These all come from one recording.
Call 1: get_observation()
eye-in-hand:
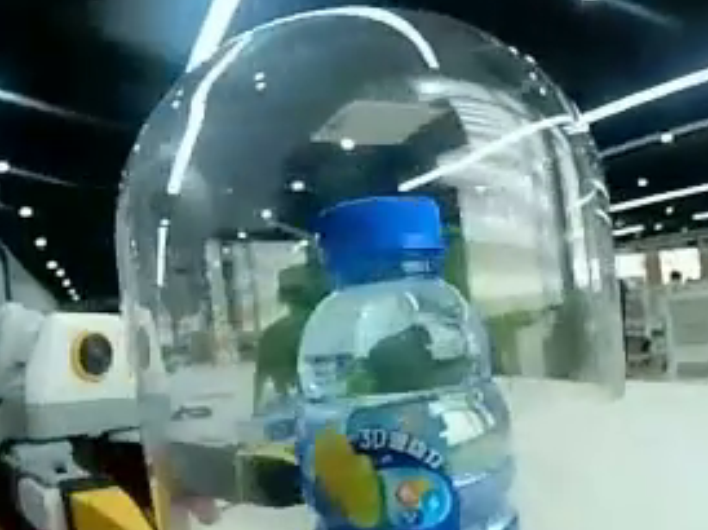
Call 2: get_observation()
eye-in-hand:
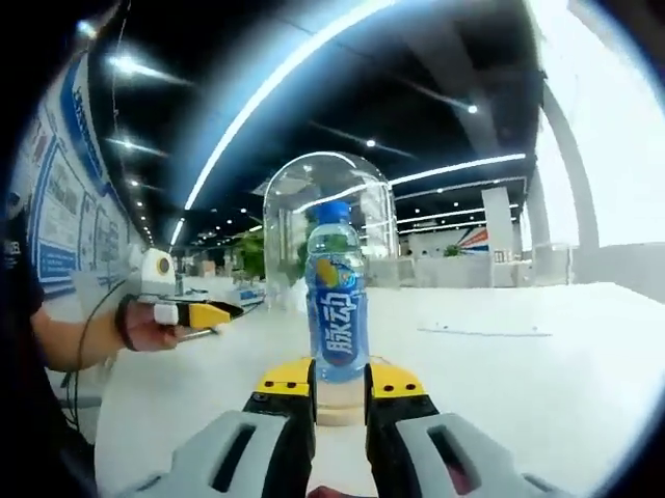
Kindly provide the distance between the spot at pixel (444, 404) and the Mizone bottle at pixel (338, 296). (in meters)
0.16
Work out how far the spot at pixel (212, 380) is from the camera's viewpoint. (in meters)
0.22
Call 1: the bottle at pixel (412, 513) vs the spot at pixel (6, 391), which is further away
spot at pixel (6, 391)
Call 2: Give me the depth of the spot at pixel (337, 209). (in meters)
0.24
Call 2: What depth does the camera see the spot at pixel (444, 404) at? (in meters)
0.17
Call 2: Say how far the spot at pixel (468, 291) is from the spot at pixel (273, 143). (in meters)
3.23
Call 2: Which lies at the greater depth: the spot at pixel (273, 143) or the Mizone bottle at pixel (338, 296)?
spot at pixel (273, 143)
